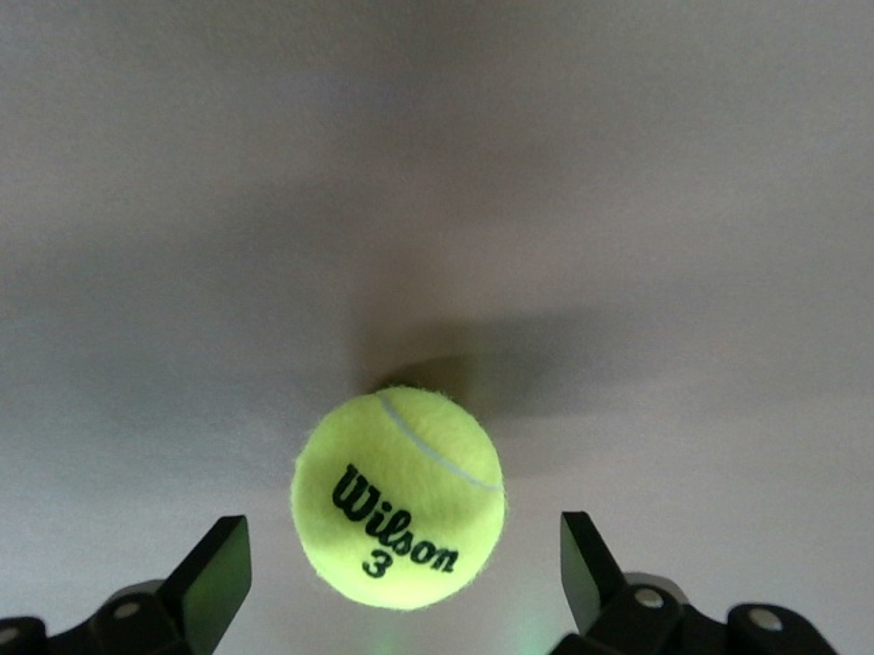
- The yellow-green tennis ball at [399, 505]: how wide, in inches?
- About 2.4 in
